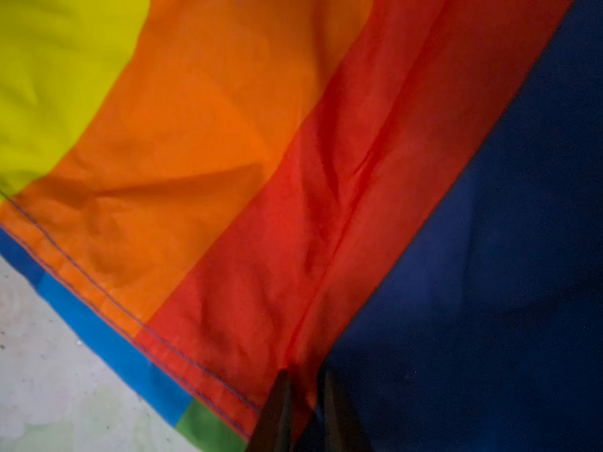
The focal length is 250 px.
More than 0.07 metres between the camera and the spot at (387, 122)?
yes
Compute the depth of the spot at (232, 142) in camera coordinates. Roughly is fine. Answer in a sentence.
It's roughly 0.10 metres from the lens.
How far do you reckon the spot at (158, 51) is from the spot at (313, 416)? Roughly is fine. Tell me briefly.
Estimated: 0.15 metres.
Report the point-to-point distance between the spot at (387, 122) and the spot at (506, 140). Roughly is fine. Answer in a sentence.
The distance is about 0.04 metres.
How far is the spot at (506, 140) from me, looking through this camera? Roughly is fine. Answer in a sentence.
The depth is 0.09 metres.
